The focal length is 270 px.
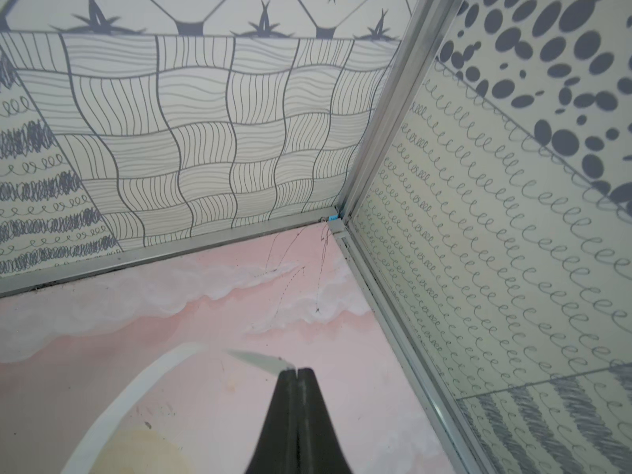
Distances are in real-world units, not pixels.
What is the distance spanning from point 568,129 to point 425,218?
17.4 cm

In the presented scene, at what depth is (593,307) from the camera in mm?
250

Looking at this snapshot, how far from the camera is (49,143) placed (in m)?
0.23

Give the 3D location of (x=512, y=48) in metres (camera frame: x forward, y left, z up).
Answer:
(0.262, -0.182, 0.164)

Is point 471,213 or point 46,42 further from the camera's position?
point 471,213

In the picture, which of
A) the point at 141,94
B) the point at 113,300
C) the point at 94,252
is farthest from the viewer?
the point at 94,252

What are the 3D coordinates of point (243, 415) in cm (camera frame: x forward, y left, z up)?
(30.1, 8.4, -19.0)

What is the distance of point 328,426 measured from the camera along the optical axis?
0.06 metres

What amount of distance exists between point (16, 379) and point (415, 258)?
20.43 inches

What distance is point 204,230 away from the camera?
0.43m

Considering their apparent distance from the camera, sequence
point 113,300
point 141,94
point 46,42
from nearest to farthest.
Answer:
point 46,42
point 141,94
point 113,300

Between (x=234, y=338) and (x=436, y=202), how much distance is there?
1.042ft

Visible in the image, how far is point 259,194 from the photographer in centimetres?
42.1

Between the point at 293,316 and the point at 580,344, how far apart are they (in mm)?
294

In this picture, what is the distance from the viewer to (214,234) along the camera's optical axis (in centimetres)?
43.6

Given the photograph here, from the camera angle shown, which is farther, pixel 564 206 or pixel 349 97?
pixel 349 97

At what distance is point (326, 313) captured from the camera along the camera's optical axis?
0.39m

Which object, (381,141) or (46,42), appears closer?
(46,42)

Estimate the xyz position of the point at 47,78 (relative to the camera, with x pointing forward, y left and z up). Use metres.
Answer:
(0.200, 0.225, 0.123)

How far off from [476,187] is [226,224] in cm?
35.8

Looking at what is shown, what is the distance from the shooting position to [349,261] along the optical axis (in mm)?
474

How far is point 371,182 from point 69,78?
1.339 feet

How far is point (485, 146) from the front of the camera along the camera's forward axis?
0.30 metres
